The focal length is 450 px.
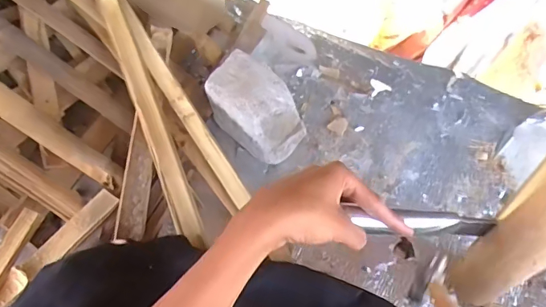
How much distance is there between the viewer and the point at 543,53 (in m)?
1.183

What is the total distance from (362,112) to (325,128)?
70 millimetres

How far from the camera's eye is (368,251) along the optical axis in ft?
1.978

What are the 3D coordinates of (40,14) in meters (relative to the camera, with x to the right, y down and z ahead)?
(-0.330, -0.197, 0.641)

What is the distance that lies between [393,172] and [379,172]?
0.069 ft

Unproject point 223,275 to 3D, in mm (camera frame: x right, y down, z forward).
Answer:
(-39, 96, 358)

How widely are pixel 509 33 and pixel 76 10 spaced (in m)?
1.016

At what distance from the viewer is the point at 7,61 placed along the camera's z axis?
0.624 meters

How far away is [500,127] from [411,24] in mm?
726

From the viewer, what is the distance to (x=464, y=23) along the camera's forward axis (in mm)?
1193

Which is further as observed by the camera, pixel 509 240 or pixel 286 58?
pixel 286 58

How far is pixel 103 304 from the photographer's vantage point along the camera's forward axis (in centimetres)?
38.9

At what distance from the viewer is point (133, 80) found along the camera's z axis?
2.013ft

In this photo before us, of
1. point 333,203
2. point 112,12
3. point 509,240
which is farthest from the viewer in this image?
point 112,12

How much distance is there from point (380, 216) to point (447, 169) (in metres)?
0.302

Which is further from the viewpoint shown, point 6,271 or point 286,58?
point 286,58

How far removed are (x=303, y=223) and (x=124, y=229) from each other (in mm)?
280

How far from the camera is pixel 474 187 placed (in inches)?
26.59

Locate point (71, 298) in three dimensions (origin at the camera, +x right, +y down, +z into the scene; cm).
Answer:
(-17.1, 12.3, 38.2)

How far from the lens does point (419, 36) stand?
4.438 ft

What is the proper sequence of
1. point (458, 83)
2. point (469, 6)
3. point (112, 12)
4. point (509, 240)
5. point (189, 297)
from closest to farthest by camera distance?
1. point (189, 297)
2. point (509, 240)
3. point (112, 12)
4. point (458, 83)
5. point (469, 6)

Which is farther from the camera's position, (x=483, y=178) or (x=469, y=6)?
(x=469, y=6)

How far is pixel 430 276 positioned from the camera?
49.7cm
